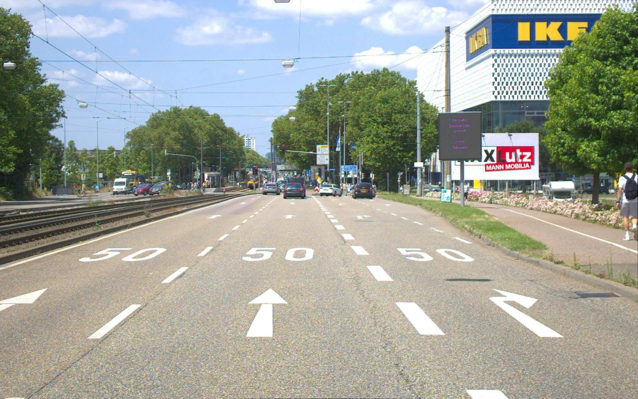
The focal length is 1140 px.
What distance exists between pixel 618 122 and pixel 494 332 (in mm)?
26867

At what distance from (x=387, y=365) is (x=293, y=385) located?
1.30 meters

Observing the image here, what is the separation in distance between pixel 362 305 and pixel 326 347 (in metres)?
3.80

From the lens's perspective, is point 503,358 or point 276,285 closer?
point 503,358

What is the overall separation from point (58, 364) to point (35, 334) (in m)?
2.02

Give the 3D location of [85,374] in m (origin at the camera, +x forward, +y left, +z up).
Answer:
(9.30, 1.89, -1.45)

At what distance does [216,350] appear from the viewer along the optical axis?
10623mm

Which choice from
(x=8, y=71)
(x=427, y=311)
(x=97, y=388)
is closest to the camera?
(x=97, y=388)

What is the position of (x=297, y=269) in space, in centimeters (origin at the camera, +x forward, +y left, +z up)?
(2001, 34, -130)

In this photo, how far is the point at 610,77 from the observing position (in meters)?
37.9

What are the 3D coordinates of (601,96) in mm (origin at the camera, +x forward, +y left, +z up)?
(37826, -9443, 3259)

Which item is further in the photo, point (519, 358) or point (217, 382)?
point (519, 358)

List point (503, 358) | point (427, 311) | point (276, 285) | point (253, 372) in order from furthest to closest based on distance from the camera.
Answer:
1. point (276, 285)
2. point (427, 311)
3. point (503, 358)
4. point (253, 372)

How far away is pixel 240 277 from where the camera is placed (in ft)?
61.0

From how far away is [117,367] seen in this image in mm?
9702

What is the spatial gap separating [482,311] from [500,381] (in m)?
4.80

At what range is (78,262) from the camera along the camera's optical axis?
72.2 feet

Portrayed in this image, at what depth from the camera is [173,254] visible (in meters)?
24.0

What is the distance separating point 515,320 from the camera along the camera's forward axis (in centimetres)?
1305

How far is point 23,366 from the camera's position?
9.73 meters

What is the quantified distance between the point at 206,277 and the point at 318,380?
9.61 metres

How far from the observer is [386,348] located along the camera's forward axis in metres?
10.8

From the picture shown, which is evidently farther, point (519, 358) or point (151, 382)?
point (519, 358)
